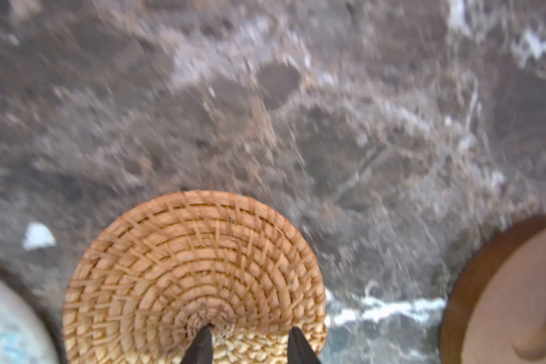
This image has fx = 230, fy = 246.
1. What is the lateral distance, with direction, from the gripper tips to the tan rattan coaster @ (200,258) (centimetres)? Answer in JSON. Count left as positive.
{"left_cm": 1.9}
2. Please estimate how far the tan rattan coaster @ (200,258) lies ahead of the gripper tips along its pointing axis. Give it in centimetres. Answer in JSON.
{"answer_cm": 1.0}
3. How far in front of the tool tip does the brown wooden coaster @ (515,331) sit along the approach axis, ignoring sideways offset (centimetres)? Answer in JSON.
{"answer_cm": 1.8}
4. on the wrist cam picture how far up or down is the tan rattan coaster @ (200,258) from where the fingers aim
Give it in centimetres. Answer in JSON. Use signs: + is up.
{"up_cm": 3.0}
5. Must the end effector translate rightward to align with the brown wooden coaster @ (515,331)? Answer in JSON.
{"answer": true}
